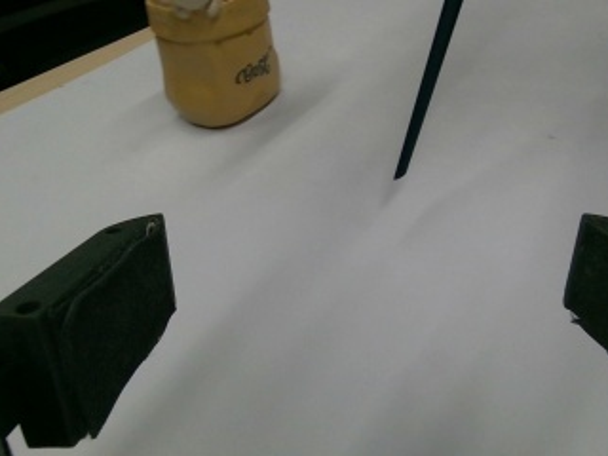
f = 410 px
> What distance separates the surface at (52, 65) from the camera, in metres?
I'd say 0.975 metres.
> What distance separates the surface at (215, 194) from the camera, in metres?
I'd say 0.248 metres.
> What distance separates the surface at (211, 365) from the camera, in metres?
I'd say 0.172 metres.
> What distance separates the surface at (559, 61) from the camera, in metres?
I'd say 0.316 metres.
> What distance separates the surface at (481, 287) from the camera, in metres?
I'd say 0.180 metres.
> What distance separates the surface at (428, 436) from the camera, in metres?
I'd say 0.141 metres.
